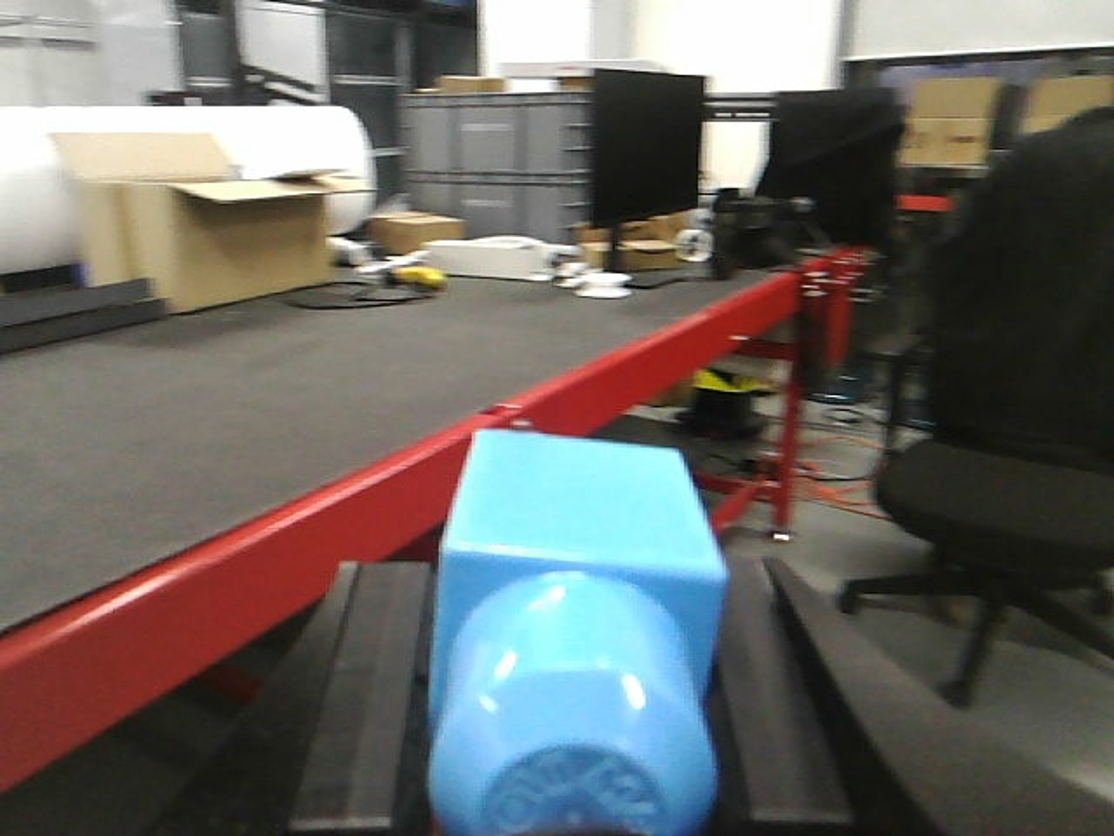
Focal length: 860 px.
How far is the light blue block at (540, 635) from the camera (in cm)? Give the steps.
Real span: about 3.0 cm
Endpoints: (432, 630), (717, 644)
Span in the image = sqrt((717 - 432)^2 + (644 - 630)^2) = 285 px
Depth = focal length * real span / span in the image = 860 * 3.0 / 285 = 9.1 cm
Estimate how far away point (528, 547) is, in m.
0.09
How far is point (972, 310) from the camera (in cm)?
196.3
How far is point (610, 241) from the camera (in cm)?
195.3
